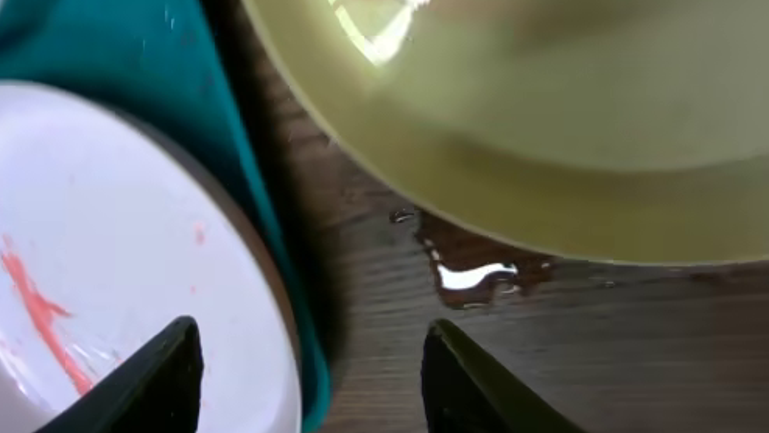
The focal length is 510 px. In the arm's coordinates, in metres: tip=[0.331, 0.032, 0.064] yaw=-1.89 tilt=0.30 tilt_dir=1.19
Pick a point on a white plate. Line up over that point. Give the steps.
White plate: pixel (50, 245)
Where the gripper would land: (379, 189)
Gap right in the image ≈ -0.133 m
Gap up in the image ≈ -0.043 m
Image right, in the arm's axes = (cos(yaw), sin(yaw)) = (cos(-1.89), sin(-1.89)) = (-0.314, -0.949)
Image up, in the arm's axes = (-sin(yaw), cos(yaw)) = (0.949, -0.314)
Move = gap right × image right + gap up × image up = -0.133 × (-0.314, -0.949) + (-0.043) × (0.949, -0.314) = (0.001, 0.140) m
Goal = tip + move = (0.331, 0.032) + (0.001, 0.140) = (0.332, 0.172) m
Length of the move = √(0.001² + 0.140²) = 0.140 m
Lined up already (within 0.02 m)? 0.140 ≥ 0.02, so no
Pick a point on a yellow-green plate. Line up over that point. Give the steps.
Yellow-green plate: pixel (564, 58)
Where the gripper would land: (379, 189)
Gap right in the image ≈ 0.045 m
Gap up in the image ≈ 0.044 m
Image right, in the arm's axes = (cos(yaw), sin(yaw)) = (cos(-1.89), sin(-1.89)) = (-0.314, -0.949)
Image up, in the arm's axes = (-sin(yaw), cos(yaw)) = (0.949, -0.314)
Move = gap right × image right + gap up × image up = 0.045 × (-0.314, -0.949) + 0.044 × (0.949, -0.314) = (0.028, -0.057) m
Goal = tip + move = (0.331, 0.032) + (0.028, -0.057) = (0.359, -0.025) m
Length of the move = √(0.028² + (-0.057)²) = 0.064 m
Lined up already (within 0.02 m)? 0.064 ≥ 0.02, so no
